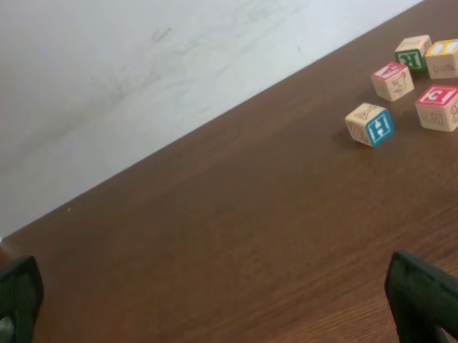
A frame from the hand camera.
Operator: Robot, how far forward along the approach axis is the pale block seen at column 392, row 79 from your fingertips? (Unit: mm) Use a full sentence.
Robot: Depth-wise, along the approach, the pale block seen at column 392, row 79 lies in front of the fingers by 310 mm.
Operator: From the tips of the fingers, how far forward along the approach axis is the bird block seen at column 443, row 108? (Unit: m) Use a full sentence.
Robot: Measured along the approach axis, the fingertips are short of the bird block seen at column 443, row 108 by 0.223 m.
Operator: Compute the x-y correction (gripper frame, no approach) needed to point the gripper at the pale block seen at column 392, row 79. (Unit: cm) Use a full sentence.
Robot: The sideways and vertical offset from the gripper's axis to the pale block seen at column 392, row 79 is 19.4 cm to the right and 2.8 cm down.
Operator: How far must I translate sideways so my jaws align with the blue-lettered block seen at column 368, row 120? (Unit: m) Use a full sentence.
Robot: Lining my fingers up with the blue-lettered block seen at column 368, row 120 takes a sideways move of 0.150 m to the right.
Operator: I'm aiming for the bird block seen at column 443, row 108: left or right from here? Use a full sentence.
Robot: Relative to the end effector, the bird block seen at column 443, row 108 falls on the right.
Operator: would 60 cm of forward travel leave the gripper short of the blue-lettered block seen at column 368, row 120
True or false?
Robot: false
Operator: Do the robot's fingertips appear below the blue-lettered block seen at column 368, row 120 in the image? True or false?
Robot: True.
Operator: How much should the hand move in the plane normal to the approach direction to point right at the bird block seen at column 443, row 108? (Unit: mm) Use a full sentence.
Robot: To center the bird block seen at column 443, row 108 on the tool axis, the gripper moves 201 mm to the right and 32 mm down.
